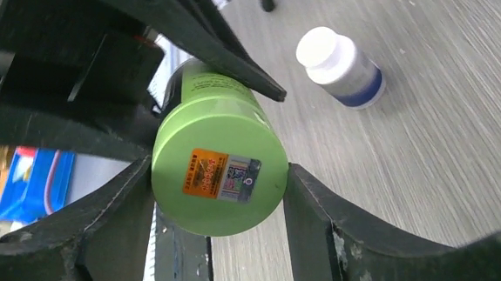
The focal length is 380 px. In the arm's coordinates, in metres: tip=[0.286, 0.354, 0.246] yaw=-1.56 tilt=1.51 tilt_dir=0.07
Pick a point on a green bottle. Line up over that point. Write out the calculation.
Green bottle: at (219, 162)
Going straight down, the gripper lands at: (217, 167)
Gap right in the image ≈ 0.012 m
Gap up in the image ≈ -0.007 m
Image right, in the arm's axes = (cos(yaw), sin(yaw)) = (cos(-1.56), sin(-1.56)) = (0.011, -1.000)
Image up, in the arm's axes = (-sin(yaw), cos(yaw)) = (1.000, 0.011)
Move = gap right × image right + gap up × image up = 0.012 × (0.011, -1.000) + (-0.007) × (1.000, 0.011) = (-0.007, -0.012) m
Goal = tip + move = (0.286, 0.354) + (-0.007, -0.012) = (0.279, 0.342) m
Distance to move = √((-0.007)² + (-0.012)²) = 0.014 m
Lined up already (within 0.02 m)? 0.014 < 0.02, so yes
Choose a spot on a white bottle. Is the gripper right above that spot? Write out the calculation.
White bottle: at (339, 69)
Going straight down, the gripper lands at: (217, 167)
Gap right in the image ≈ -0.002 m
Gap up in the image ≈ 0.161 m
Image right, in the arm's axes = (cos(yaw), sin(yaw)) = (cos(-1.56), sin(-1.56)) = (0.011, -1.000)
Image up, in the arm's axes = (-sin(yaw), cos(yaw)) = (1.000, 0.011)
Move = gap right × image right + gap up × image up = -0.002 × (0.011, -1.000) + 0.161 × (1.000, 0.011) = (0.161, 0.004) m
Goal = tip + move = (0.286, 0.354) + (0.161, 0.004) = (0.447, 0.358) m
Distance to move = √(0.161² + 0.004²) = 0.161 m
Lined up (within 0.02 m)? 0.161 ≥ 0.02, so no
